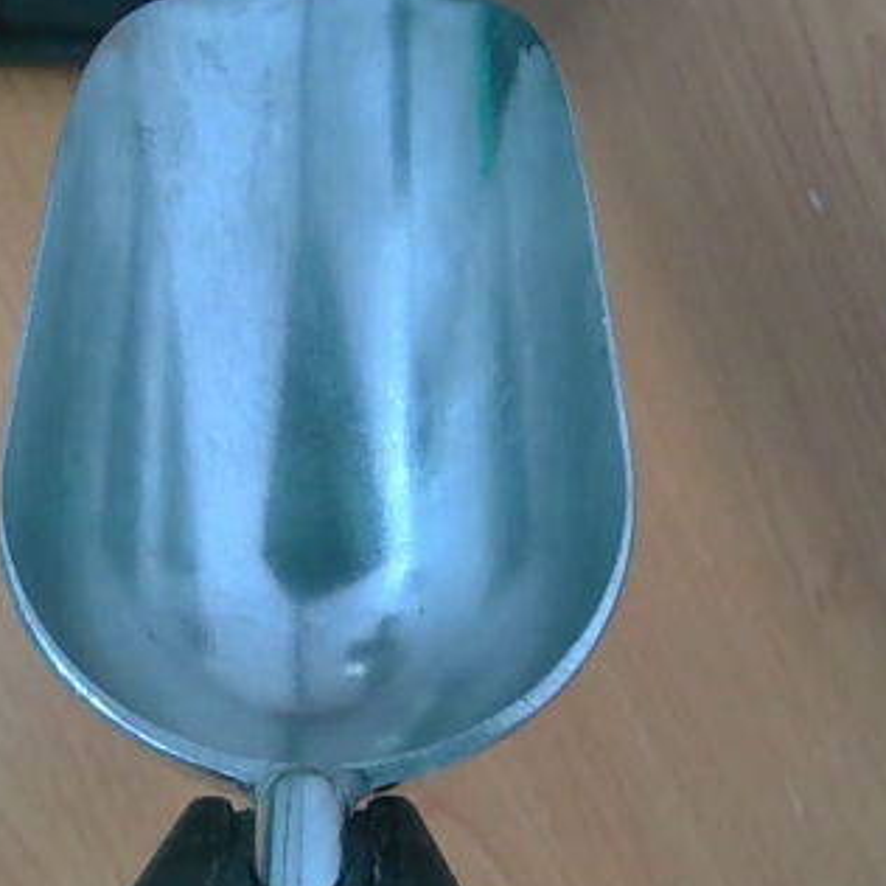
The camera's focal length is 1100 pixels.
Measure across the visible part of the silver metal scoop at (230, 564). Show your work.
True size: about 5.3 cm
Edges: (7, 564), (623, 564)
Size in pixels = 623 - 7 = 616 px
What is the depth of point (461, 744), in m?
0.087
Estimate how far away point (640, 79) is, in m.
0.282
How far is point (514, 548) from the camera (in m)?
0.111
